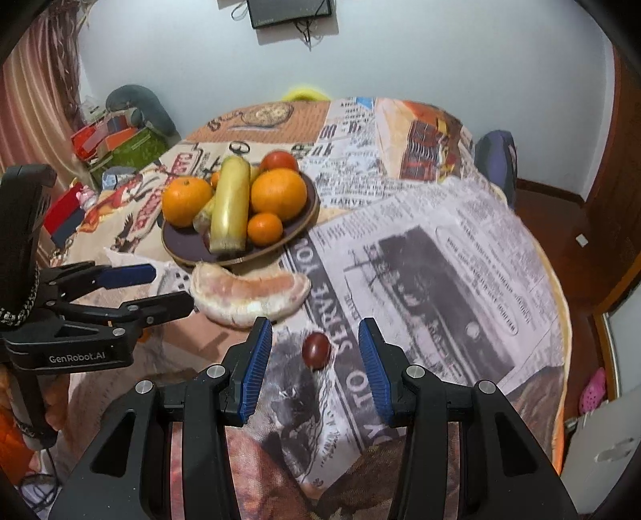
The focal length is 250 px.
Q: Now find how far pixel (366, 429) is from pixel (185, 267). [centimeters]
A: 23.4 cm
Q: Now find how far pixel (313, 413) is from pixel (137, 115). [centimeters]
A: 175.0 cm
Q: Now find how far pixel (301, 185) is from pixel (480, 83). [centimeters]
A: 134.5 cm
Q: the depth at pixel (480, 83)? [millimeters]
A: 794 mm
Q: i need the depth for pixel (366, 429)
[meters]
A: 0.138 m
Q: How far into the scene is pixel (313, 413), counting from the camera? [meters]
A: 0.152 m
